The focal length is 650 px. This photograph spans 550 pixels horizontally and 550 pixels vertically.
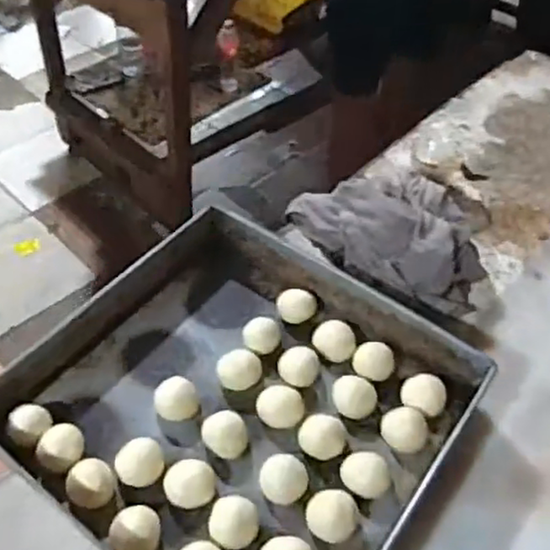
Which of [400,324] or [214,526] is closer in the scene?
[214,526]

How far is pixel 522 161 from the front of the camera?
3.684ft

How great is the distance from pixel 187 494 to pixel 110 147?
1.796 meters

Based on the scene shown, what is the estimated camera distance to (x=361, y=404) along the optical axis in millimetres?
724

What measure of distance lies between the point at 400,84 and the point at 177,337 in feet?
4.797

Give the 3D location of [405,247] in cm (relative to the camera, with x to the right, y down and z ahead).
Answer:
(16.5, -3.4, 83.0)

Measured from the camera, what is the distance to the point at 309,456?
0.694 meters

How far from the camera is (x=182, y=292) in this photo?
83.1 cm

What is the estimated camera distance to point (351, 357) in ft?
2.555

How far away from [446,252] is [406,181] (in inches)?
5.70

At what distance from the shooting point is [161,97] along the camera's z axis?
2.093 m

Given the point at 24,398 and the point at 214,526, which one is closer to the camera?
the point at 214,526

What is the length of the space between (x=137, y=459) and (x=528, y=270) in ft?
1.965

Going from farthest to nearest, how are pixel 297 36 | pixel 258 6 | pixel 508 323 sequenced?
pixel 297 36 > pixel 258 6 > pixel 508 323

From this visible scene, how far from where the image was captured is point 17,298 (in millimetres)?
2051

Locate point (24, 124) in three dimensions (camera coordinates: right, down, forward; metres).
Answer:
(-1.003, -0.604, 2.572)

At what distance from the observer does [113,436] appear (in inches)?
27.83

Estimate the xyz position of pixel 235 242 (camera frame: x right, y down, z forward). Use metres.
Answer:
(-0.053, -0.042, 0.854)

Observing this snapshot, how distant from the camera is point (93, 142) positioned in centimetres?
233.3

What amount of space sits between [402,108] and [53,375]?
1587mm

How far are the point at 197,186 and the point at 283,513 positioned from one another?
1.827 m

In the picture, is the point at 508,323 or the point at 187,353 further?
the point at 508,323

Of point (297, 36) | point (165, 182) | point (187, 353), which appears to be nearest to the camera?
point (187, 353)
